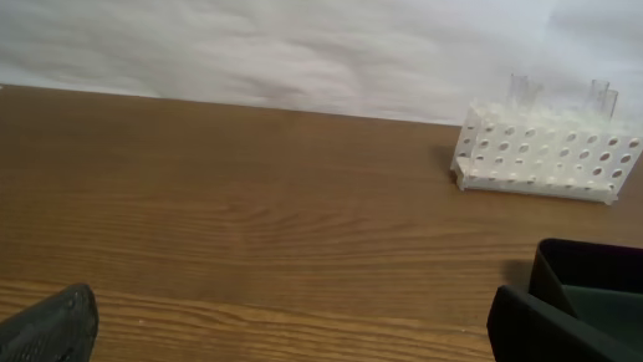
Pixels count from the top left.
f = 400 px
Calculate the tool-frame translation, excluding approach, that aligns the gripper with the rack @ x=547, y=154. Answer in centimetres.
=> It's 26.3 centimeters right and 11.7 centimeters down in the gripper's frame.
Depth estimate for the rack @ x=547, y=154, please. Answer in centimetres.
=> Roughly 44.1 centimeters from the viewpoint.
